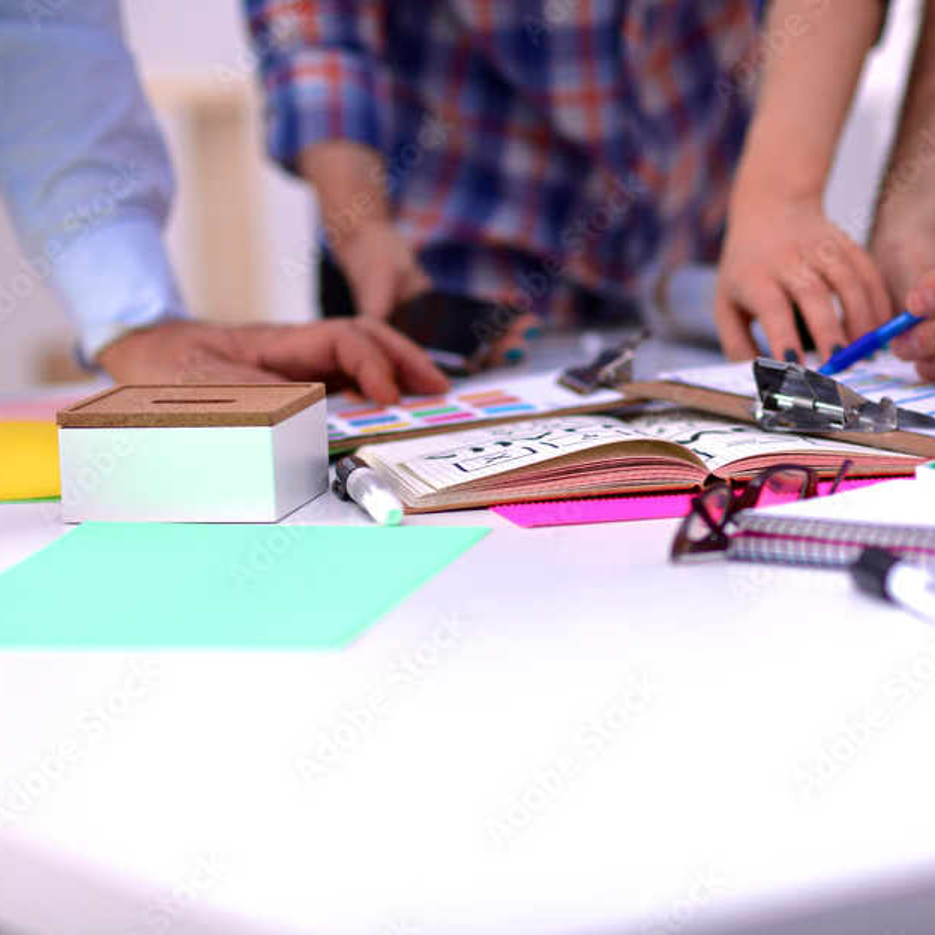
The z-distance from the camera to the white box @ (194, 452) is 82.1 cm.
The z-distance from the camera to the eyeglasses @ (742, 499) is 76.0 cm.
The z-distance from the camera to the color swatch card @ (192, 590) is 72.1 cm.
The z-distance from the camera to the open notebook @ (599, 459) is 83.4 cm.
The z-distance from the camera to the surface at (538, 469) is 83.5 cm.
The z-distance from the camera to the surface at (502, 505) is 84.1 cm.
